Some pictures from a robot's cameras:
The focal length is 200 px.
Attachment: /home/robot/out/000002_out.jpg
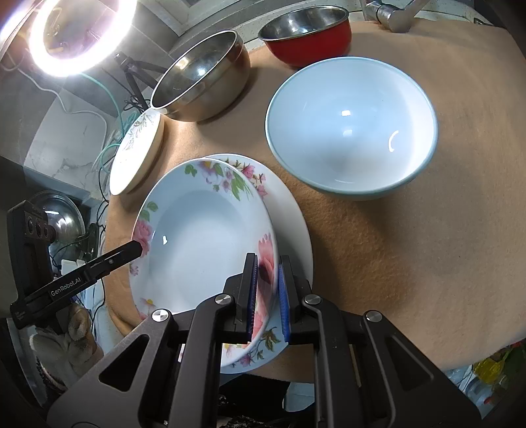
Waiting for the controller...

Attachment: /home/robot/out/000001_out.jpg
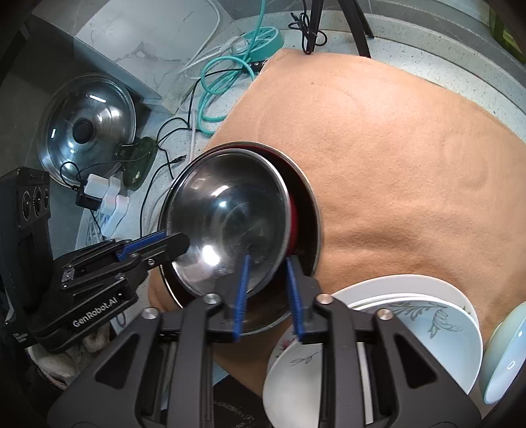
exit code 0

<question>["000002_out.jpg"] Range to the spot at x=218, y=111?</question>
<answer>219 mm</answer>
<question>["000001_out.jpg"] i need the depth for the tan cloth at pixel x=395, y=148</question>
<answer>159 mm</answer>
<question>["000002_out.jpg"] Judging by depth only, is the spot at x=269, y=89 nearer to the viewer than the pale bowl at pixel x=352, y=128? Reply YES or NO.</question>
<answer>NO</answer>
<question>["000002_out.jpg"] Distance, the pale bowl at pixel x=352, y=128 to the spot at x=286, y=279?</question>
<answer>122 mm</answer>
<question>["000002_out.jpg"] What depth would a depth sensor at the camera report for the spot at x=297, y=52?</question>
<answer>160 mm</answer>
